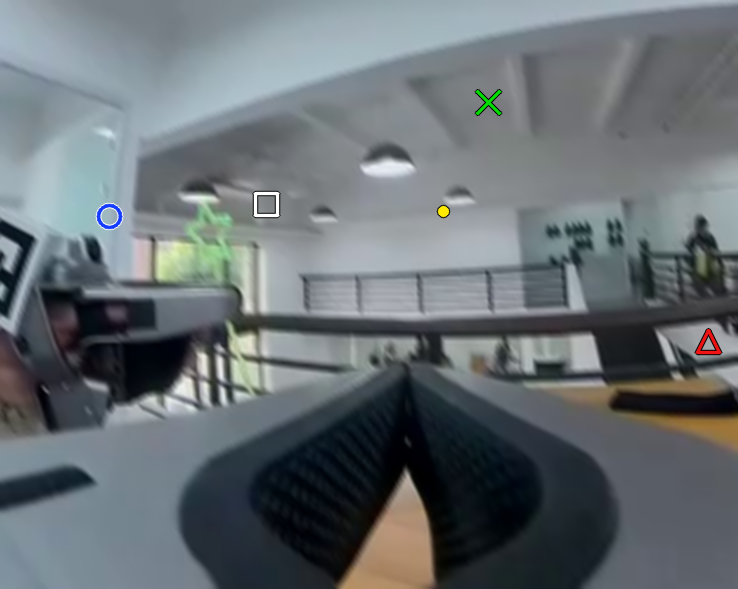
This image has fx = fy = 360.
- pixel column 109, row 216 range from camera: 2.1 meters
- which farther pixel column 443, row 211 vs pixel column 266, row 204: Pixel column 443, row 211
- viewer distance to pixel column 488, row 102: 4.5 meters
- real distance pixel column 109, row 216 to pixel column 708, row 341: 5.9 meters
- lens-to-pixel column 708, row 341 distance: 3.3 meters
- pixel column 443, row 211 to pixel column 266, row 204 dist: 3.4 meters
